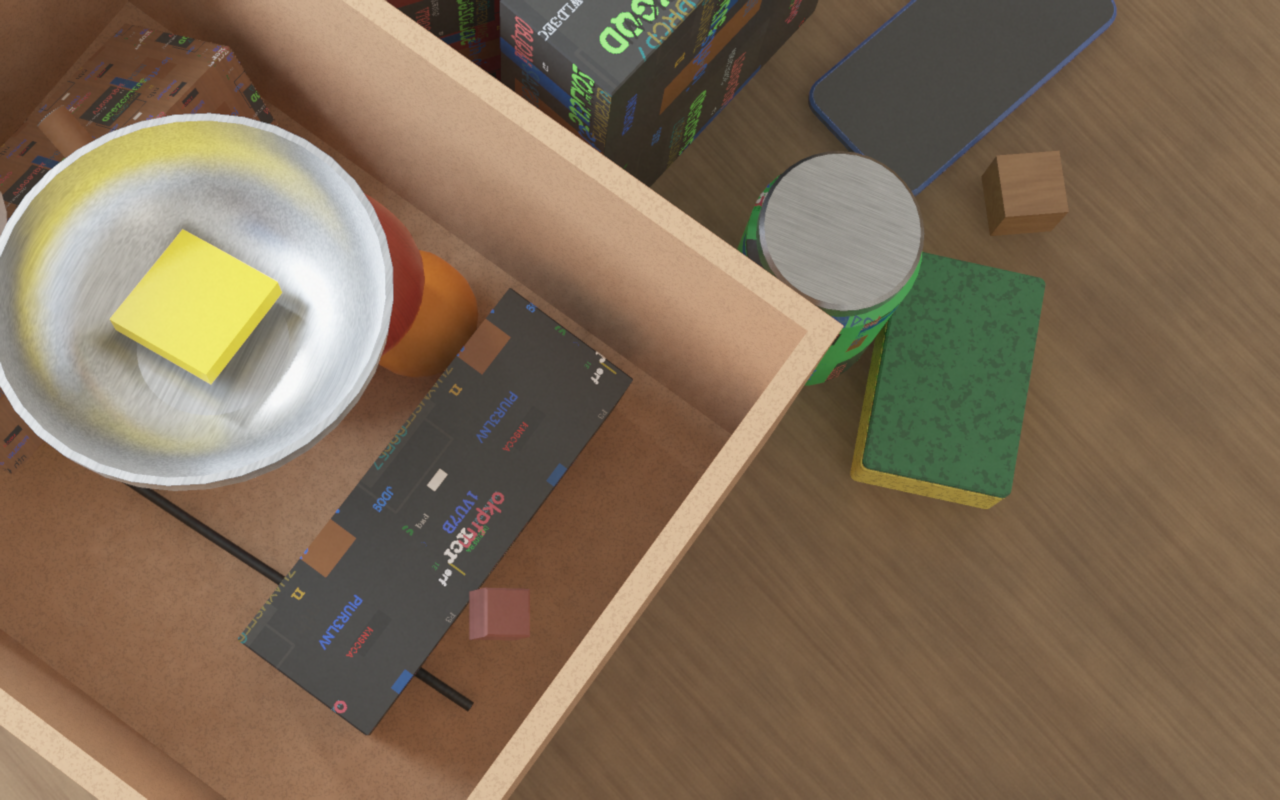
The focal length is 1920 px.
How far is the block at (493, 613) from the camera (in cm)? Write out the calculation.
Physical size ≈ 2.6 cm
Endpoints: (469, 613), (529, 613)
Size in the image = 529 - 469 = 60 px
Distance from the camera = focal length * physical size / size in the image = 1920 * 2.6 / 60 = 83.2 cm
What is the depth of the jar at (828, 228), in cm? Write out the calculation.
Physical size ≈ 8.3 cm
Endpoints: (796, 163), (879, 330)
Size in the image = sqrt((879 - 796)^2 + (330 - 163)^2) = 186 px
Distance from the camera = focal length * physical size / size in the image = 1920 * 8.3 / 186 = 85.7 cm
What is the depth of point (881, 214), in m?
0.826
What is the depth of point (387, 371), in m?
0.936
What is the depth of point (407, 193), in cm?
94.1
